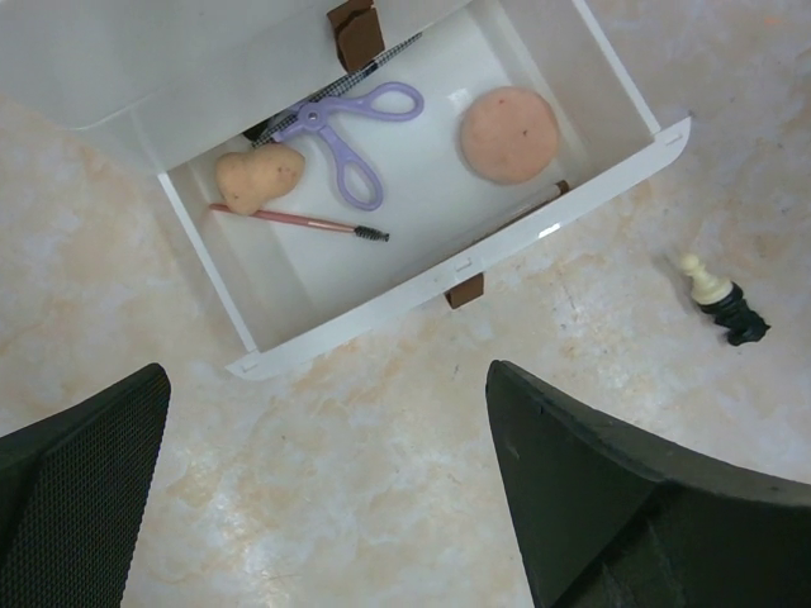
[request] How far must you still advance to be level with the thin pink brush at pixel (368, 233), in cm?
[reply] 17.7 cm or so.
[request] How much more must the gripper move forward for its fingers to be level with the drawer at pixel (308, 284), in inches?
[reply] Roughly 6.2 in.
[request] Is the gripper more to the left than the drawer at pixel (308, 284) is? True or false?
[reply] false
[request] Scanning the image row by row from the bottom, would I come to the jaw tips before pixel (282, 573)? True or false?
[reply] False.
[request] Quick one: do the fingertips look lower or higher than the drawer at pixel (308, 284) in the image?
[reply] The fingertips are lower in the image.
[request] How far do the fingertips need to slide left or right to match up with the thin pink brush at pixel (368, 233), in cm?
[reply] Estimate: 2.6 cm to the right.
